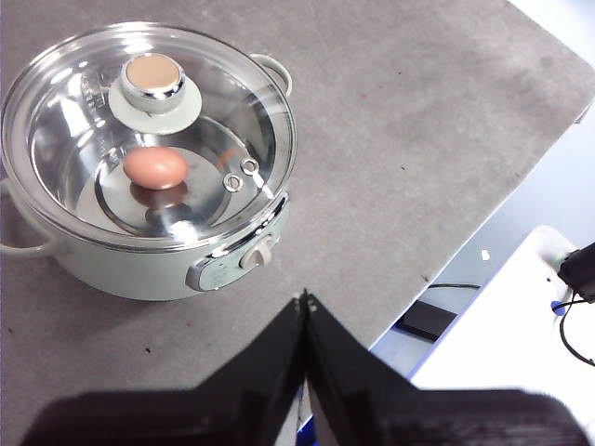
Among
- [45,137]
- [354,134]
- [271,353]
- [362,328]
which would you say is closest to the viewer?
[271,353]

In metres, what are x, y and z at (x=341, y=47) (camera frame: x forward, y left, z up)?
(0.675, -0.060, 0.280)

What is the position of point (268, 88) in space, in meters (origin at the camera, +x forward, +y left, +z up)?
(0.421, 0.036, 0.134)

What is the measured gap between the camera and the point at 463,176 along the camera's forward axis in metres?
0.605

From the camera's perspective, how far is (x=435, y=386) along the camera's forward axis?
1.484 feet

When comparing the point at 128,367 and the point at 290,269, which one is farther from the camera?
the point at 290,269

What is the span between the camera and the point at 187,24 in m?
0.618

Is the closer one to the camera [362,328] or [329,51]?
[362,328]

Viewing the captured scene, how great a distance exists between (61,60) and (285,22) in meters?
0.390

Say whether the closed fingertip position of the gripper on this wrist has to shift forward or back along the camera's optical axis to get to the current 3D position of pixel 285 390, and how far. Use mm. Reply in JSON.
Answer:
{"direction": "back", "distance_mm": 39}

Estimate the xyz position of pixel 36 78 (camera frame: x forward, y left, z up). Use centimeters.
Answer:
(36.1, 22.8, 12.4)

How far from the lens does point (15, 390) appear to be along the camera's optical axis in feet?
1.214

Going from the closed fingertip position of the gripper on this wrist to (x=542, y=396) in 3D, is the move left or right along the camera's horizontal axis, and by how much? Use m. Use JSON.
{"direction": "right", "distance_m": 0.032}

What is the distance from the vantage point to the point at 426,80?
2.241 feet

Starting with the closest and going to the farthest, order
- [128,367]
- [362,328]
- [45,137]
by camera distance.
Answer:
[45,137]
[128,367]
[362,328]

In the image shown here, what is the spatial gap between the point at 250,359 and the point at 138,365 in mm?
360

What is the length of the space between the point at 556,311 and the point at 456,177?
0.213 m

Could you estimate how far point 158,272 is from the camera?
346 mm

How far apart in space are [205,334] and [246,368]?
361 mm

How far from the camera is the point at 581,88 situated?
76.4 centimetres

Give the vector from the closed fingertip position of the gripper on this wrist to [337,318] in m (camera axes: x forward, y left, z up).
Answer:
(0.334, -0.037, -0.078)

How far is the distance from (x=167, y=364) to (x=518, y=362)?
0.381 metres

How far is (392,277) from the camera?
1.656 feet

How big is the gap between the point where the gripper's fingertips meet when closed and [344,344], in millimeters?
37

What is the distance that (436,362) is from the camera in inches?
18.34

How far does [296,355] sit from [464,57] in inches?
29.85

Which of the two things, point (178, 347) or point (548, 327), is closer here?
point (178, 347)
